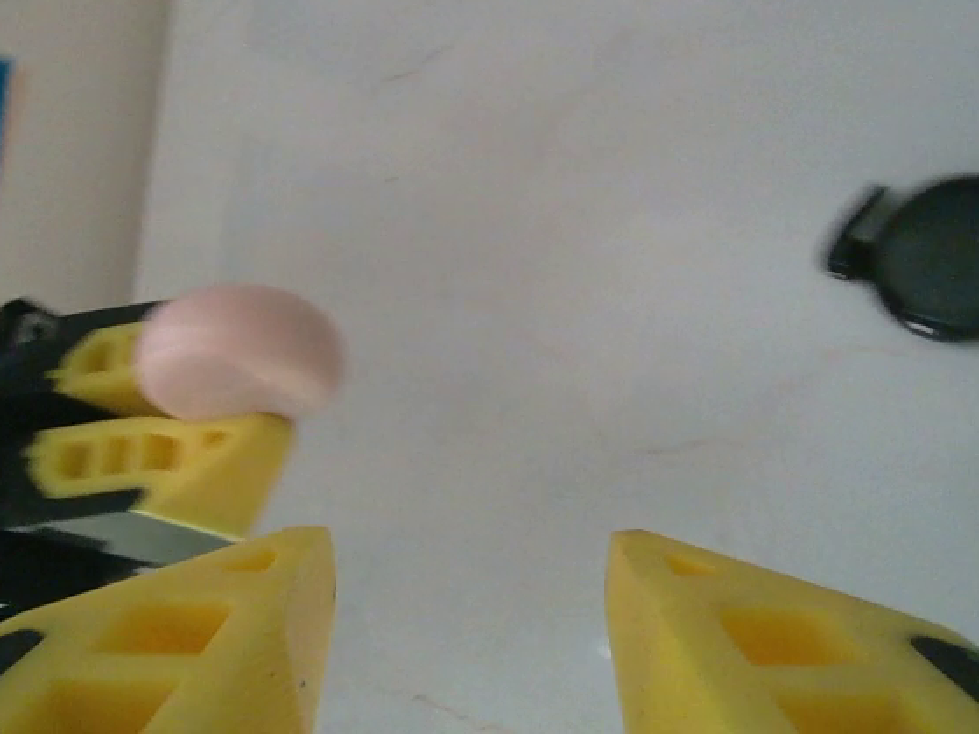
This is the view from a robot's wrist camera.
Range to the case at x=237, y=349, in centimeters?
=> 15.3 centimeters
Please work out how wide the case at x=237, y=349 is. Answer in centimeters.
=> 3.2 centimeters
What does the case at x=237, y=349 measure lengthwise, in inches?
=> 1.9 inches
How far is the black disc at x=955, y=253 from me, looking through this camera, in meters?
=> 0.192 meters
